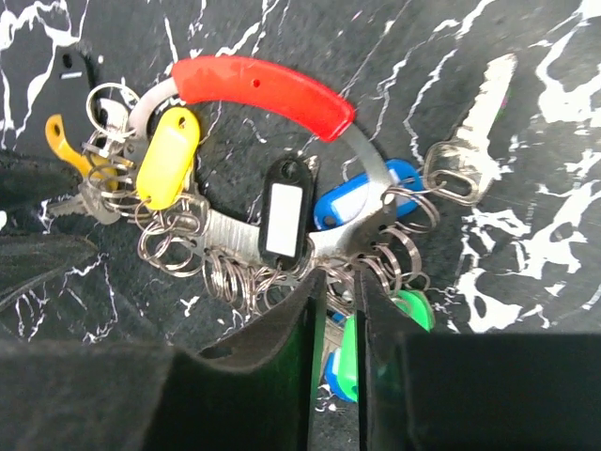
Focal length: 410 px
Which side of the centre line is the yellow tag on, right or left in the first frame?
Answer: left
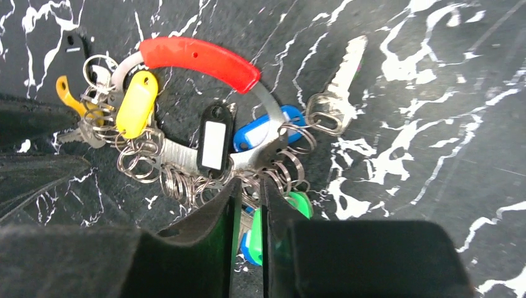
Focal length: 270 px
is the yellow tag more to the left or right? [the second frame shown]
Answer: left
